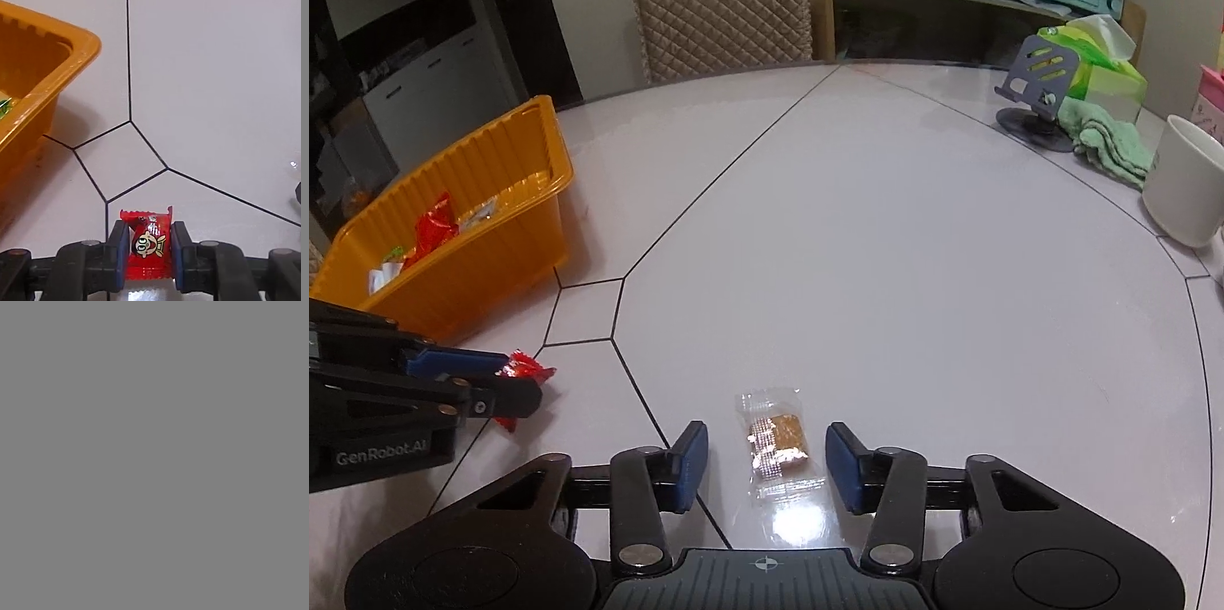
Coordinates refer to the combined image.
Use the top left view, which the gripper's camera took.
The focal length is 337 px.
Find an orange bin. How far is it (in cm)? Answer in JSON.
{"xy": [69, 42], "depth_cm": 17.8}
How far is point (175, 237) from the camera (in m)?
0.12
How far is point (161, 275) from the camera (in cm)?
13.9
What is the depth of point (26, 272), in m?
0.09
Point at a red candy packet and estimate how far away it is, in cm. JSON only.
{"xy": [149, 244], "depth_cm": 14.1}
